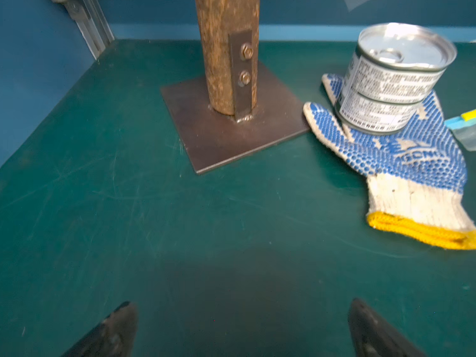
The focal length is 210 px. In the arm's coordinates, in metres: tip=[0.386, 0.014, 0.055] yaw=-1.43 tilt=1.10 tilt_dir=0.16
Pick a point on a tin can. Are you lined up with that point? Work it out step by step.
Tin can: at (395, 76)
Going straight down, the gripper lands at: (243, 316)
Gap right in the image ≈ 0.117 m
Gap up in the image ≈ 0.139 m
Image right, in the arm's axes = (cos(yaw), sin(yaw)) = (cos(-1.43), sin(-1.43)) = (0.140, -0.990)
Image up, in the arm's axes = (-sin(yaw), cos(yaw)) = (0.990, 0.140)
Move = gap right × image right + gap up × image up = 0.117 × (0.140, -0.990) + 0.139 × (0.990, 0.140) = (0.154, -0.096) m
New position = tip + move = (0.386, 0.014) + (0.154, -0.096) = (0.540, -0.082) m
Length of the move = √(0.154² + (-0.096)²) = 0.181 m
Lined up (within 0.02 m)? 0.181 ≥ 0.02, so no
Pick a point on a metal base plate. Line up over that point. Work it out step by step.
Metal base plate: at (231, 125)
Going straight down, the gripper lands at: (243, 316)
Gap right in the image ≈ -0.011 m
Gap up in the image ≈ 0.159 m
Image right, in the arm's axes = (cos(yaw), sin(yaw)) = (cos(-1.43), sin(-1.43)) = (0.140, -0.990)
Image up, in the arm's axes = (-sin(yaw), cos(yaw)) = (0.990, 0.140)
Move = gap right × image right + gap up × image up = -0.011 × (0.140, -0.990) + 0.159 × (0.990, 0.140) = (0.156, 0.033) m
New position = tip + move = (0.386, 0.014) + (0.156, 0.033) = (0.542, 0.047) m
Length of the move = √(0.156² + 0.033²) = 0.159 m
Lined up before moving (within 0.02 m)? 0.159 ≥ 0.02, so no
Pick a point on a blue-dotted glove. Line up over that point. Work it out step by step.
Blue-dotted glove: at (418, 161)
Going straight down, the gripper lands at: (243, 316)
Gap right in the image ≈ 0.149 m
Gap up in the image ≈ 0.104 m
Image right, in the arm's axes = (cos(yaw), sin(yaw)) = (cos(-1.43), sin(-1.43)) = (0.140, -0.990)
Image up, in the arm's axes = (-sin(yaw), cos(yaw)) = (0.990, 0.140)
Move = gap right × image right + gap up × image up = 0.149 × (0.140, -0.990) + 0.104 × (0.990, 0.140) = (0.124, -0.133) m
New position = tip + move = (0.386, 0.014) + (0.124, -0.133) = (0.510, -0.119) m
Length of the move = √(0.124² + (-0.133)²) = 0.182 m
Lined up before moving (within 0.02 m)? 0.182 ≥ 0.02, so no
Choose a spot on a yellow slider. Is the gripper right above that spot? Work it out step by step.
Yellow slider: at (472, 114)
Going straight down, the gripper lands at: (243, 316)
Gap right in the image ≈ 0.223 m
Gap up in the image ≈ 0.156 m
Image right, in the arm's axes = (cos(yaw), sin(yaw)) = (cos(-1.43), sin(-1.43)) = (0.140, -0.990)
Image up, in the arm's axes = (-sin(yaw), cos(yaw)) = (0.990, 0.140)
Move = gap right × image right + gap up × image up = 0.223 × (0.140, -0.990) + 0.156 × (0.990, 0.140) = (0.186, -0.199) m
New position = tip + move = (0.386, 0.014) + (0.186, -0.199) = (0.572, -0.185) m
Length of the move = √(0.186² + (-0.199)²) = 0.272 m
Lined up (within 0.02 m)? 0.272 ≥ 0.02, so no
